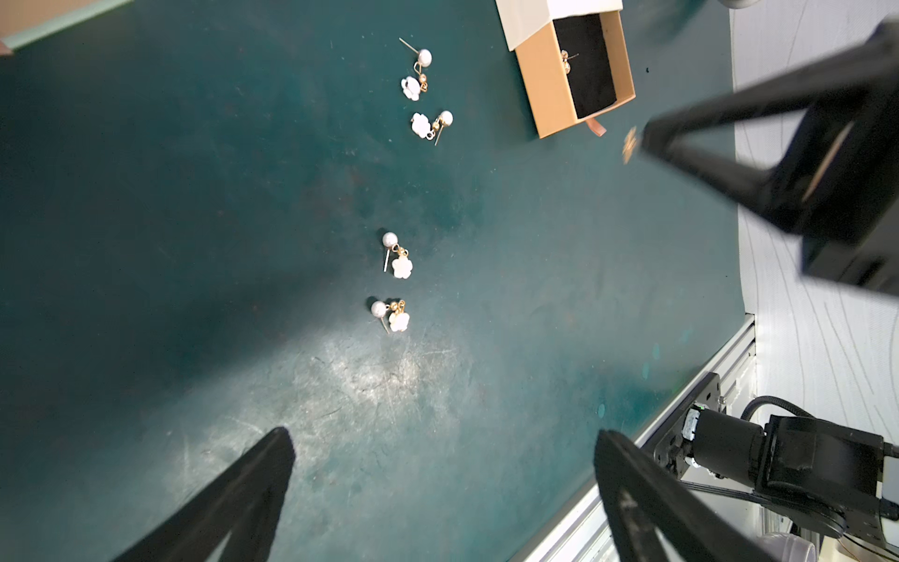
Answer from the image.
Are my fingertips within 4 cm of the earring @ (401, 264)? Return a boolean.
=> false
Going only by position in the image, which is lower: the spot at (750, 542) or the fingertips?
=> the spot at (750, 542)
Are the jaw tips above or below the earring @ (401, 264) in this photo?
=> below
